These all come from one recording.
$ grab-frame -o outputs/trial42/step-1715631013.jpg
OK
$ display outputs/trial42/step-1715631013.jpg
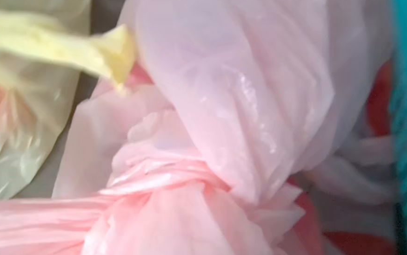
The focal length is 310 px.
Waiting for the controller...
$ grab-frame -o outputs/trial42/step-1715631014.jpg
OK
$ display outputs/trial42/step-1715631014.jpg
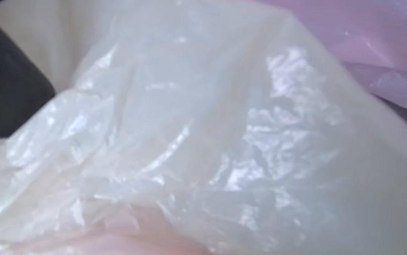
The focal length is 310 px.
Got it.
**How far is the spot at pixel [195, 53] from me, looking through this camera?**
8.1 cm

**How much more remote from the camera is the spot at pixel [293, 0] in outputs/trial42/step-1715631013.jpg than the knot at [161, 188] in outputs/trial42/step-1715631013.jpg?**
2.0 cm

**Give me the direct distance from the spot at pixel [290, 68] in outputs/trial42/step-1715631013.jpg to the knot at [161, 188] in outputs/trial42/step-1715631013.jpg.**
4.6 cm

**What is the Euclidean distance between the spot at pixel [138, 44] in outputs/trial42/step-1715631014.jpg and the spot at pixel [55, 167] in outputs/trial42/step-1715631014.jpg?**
3.5 cm

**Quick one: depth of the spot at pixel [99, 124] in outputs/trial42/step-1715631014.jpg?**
7.0 cm

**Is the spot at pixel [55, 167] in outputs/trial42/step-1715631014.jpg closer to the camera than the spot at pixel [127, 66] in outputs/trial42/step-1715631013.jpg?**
yes

